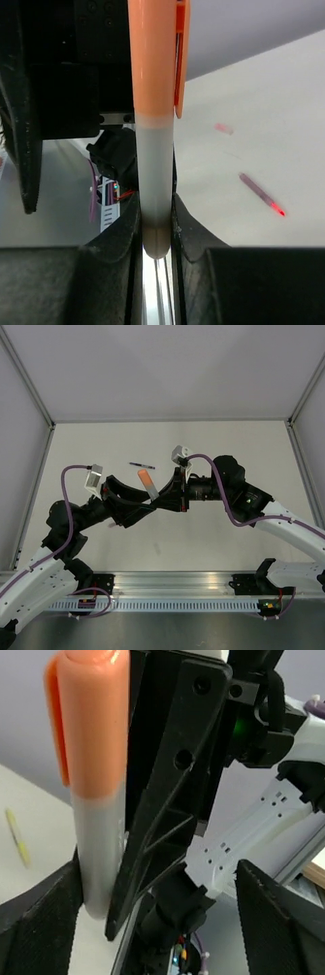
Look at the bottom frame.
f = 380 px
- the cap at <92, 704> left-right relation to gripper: left
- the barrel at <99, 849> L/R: left
